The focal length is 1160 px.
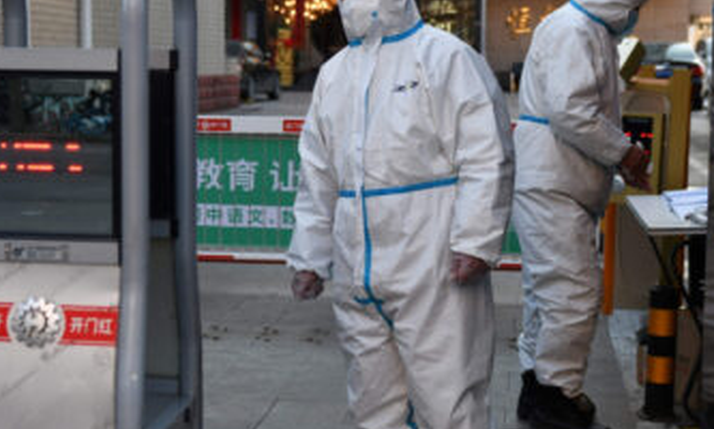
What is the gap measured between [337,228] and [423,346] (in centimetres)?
50

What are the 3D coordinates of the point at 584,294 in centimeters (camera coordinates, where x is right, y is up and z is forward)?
(99, -35, 504)

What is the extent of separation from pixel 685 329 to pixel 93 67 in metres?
4.05

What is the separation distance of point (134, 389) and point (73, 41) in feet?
48.0

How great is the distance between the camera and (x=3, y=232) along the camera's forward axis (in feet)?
8.67

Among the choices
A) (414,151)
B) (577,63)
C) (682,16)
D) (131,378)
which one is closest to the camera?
(131,378)

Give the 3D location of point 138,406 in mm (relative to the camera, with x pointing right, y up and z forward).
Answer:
(-478, -418, 2570)

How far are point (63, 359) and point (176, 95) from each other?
2.18 ft

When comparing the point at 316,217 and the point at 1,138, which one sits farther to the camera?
the point at 316,217

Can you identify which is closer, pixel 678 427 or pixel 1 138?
pixel 1 138

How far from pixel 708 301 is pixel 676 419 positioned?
2499mm

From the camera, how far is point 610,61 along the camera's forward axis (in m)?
5.04

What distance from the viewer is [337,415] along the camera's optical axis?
18.2ft

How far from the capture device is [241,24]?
38.2 meters

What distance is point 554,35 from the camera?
16.2 ft

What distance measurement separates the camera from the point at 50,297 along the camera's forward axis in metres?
2.63

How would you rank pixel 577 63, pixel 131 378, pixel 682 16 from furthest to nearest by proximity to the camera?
1. pixel 682 16
2. pixel 577 63
3. pixel 131 378

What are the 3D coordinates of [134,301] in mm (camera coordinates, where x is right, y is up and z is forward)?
(-492, -191, 2584)

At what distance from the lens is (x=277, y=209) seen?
8.17 meters

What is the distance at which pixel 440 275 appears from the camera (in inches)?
146

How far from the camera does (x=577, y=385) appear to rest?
16.9 ft

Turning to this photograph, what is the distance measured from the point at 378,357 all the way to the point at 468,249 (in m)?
0.50

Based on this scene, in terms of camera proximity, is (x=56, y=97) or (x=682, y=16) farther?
(x=682, y=16)
